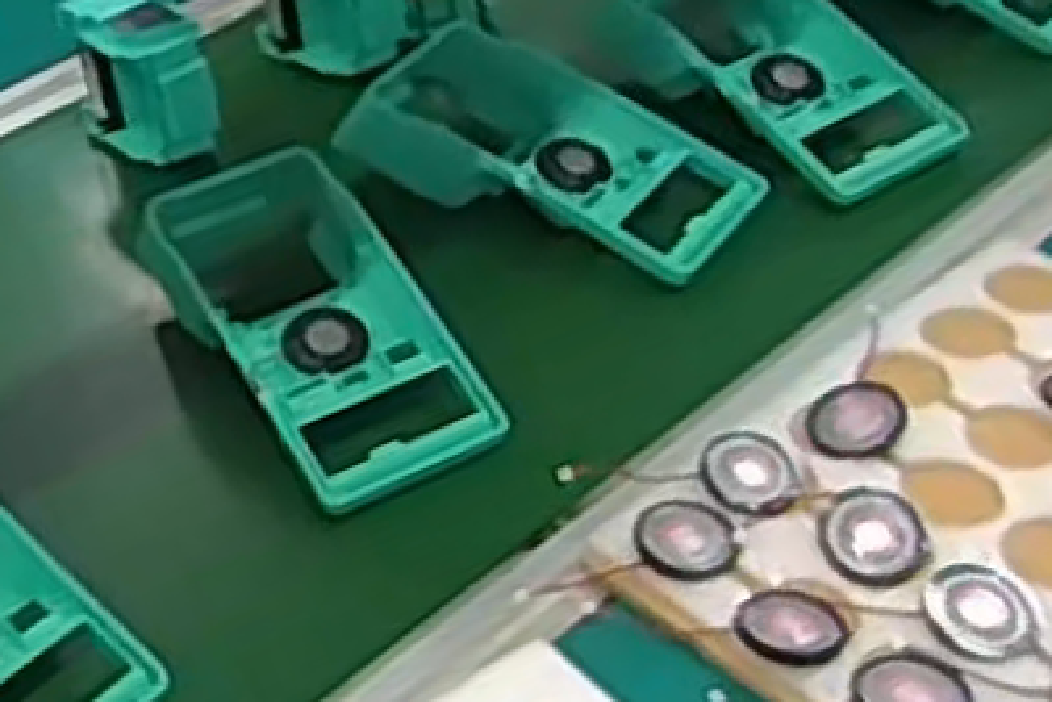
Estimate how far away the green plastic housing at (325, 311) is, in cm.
74.2
